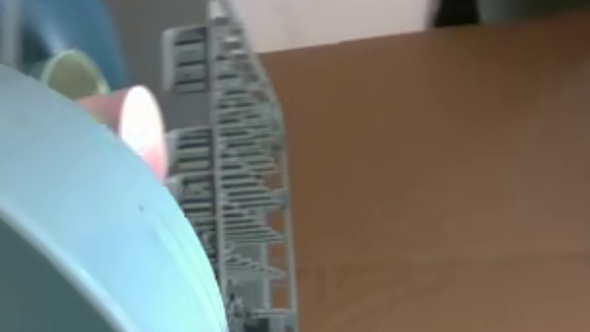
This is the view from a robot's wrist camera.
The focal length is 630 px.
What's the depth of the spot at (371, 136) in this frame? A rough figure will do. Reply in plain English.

The spot at (371, 136) lies at roughly 115 cm from the camera.

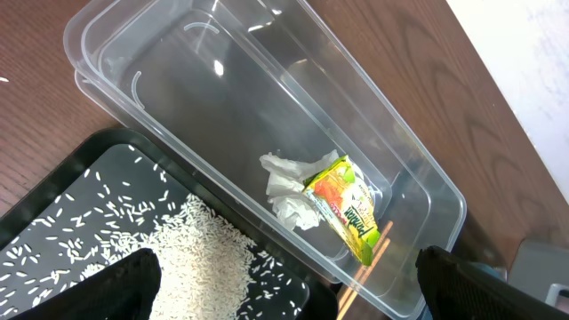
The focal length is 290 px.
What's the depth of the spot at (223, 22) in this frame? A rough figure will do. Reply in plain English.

The spot at (223, 22) lies at roughly 27 cm from the camera.

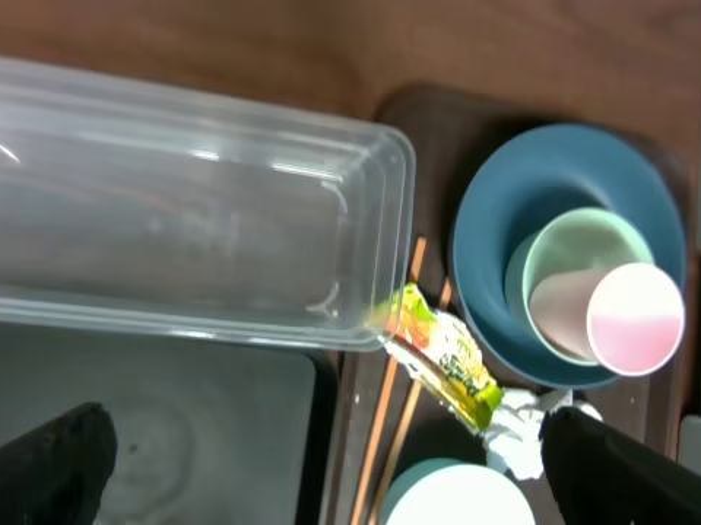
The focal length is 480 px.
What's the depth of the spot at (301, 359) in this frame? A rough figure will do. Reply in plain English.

The spot at (301, 359) lies at roughly 36 cm from the camera.

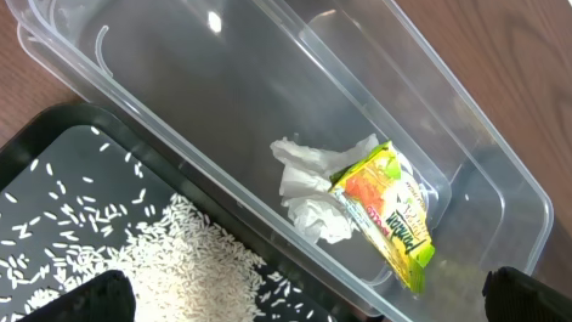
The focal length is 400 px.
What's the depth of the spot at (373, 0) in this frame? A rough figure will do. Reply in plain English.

The spot at (373, 0) lies at roughly 21 cm from the camera.

